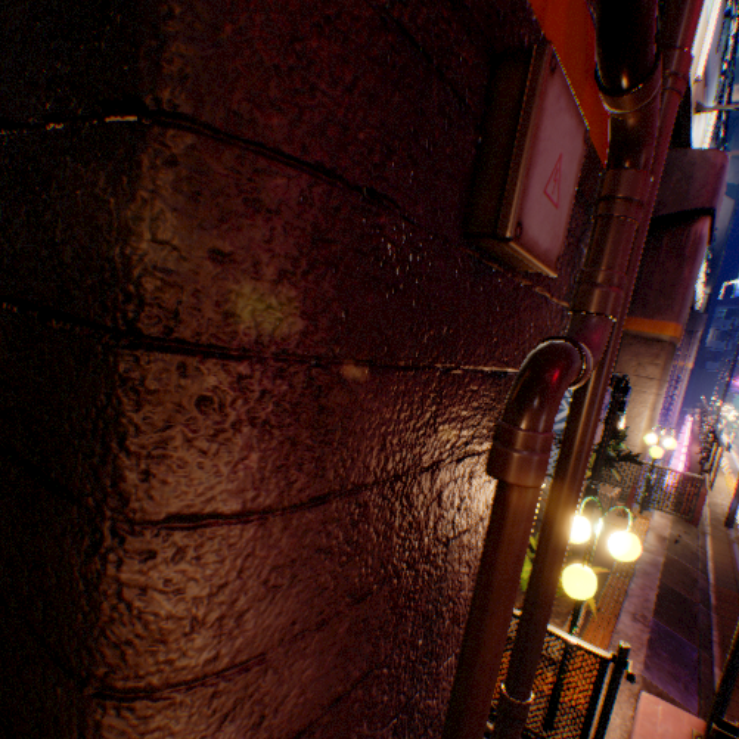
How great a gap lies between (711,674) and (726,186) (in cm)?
4380

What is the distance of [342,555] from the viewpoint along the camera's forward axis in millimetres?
1422

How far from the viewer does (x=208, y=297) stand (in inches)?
39.3

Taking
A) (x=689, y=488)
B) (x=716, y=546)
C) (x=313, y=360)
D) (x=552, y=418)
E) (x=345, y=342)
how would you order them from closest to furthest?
(x=313, y=360) < (x=345, y=342) < (x=552, y=418) < (x=716, y=546) < (x=689, y=488)

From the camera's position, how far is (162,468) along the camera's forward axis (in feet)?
3.34

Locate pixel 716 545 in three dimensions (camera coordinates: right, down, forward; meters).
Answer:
(8.28, 4.18, 10.31)

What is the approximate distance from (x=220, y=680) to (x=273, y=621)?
0.18 meters

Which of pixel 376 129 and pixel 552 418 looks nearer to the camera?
pixel 376 129

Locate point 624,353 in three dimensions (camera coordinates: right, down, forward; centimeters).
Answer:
(717, -44, 1275)

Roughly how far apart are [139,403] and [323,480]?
19.6 inches

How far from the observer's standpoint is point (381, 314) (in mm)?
1344

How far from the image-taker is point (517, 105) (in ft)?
5.02

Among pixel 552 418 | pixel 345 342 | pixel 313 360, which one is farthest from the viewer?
pixel 552 418

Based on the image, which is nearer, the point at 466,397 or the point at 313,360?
the point at 313,360

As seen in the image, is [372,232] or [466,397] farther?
[466,397]

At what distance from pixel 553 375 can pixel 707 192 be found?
12832 millimetres

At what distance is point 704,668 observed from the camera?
18.4 feet

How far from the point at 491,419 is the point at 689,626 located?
702 centimetres

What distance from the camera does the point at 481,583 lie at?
1965 millimetres

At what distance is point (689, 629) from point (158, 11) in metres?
8.76

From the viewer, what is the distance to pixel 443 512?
1979mm

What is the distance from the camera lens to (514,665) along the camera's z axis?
2.93m

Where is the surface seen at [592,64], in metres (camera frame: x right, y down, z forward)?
(1.00, -1.36, 2.15)
